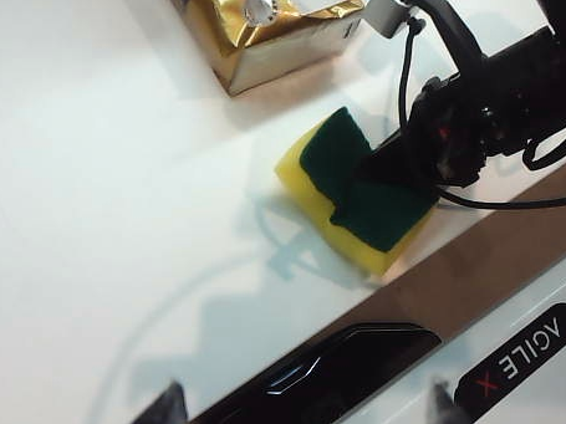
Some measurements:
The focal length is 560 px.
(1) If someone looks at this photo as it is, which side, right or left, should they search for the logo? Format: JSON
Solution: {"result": "right"}
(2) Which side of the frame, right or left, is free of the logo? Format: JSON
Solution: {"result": "left"}
